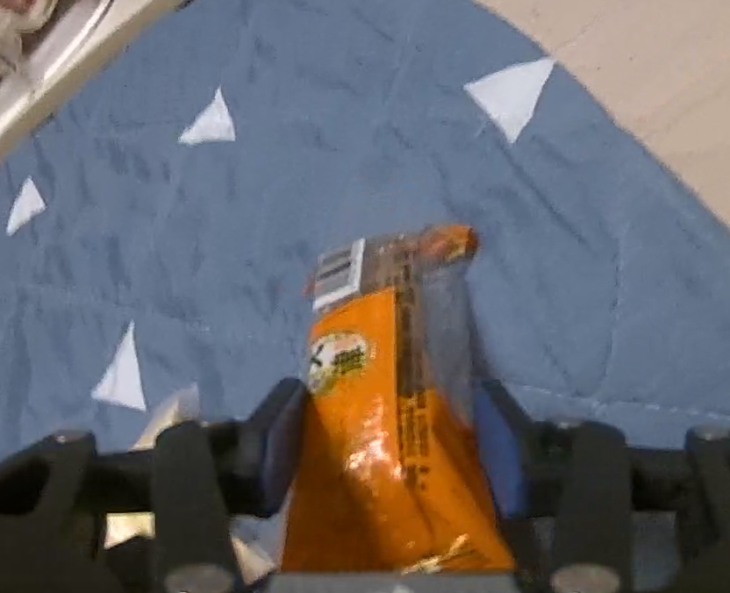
(1) What's the camera's distance to the quilt at (236, 210)?
Solution: approx. 0.267 metres
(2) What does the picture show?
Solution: A shiny orange packet sits between the dark jaws of a gripper, above a blue quilted cloth with white triangles.
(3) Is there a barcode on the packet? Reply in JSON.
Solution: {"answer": "yes"}
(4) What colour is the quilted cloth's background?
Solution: The quilted cloth's background is blue.
(5) Say the depth of the orange packet at (394, 394).
Solution: approx. 0.130 metres
